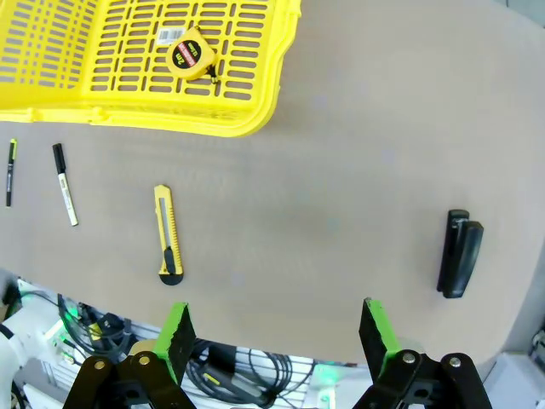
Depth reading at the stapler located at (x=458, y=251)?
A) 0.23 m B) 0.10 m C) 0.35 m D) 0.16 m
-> C)
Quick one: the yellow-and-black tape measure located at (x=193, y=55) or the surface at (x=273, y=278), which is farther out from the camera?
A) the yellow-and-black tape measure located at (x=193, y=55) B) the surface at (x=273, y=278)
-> B)
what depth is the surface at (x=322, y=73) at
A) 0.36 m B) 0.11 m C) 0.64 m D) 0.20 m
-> A)
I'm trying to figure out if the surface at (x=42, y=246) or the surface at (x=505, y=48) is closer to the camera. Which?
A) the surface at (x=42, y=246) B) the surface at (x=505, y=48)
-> B)
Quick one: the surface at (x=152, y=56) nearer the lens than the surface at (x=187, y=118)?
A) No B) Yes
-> A)
